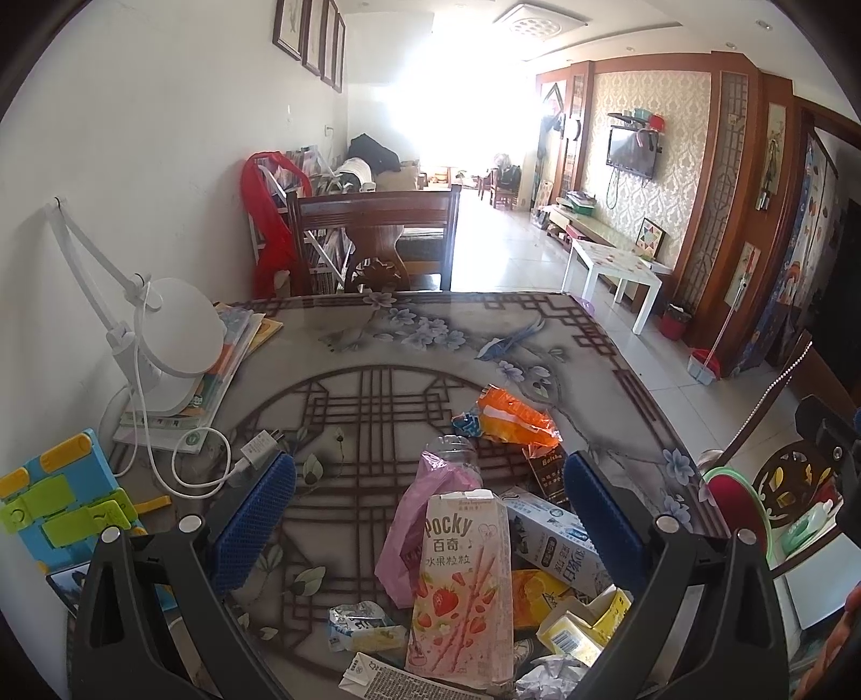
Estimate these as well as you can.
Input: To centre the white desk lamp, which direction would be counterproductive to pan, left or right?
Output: right
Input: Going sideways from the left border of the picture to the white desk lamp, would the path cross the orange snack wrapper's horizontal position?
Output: no
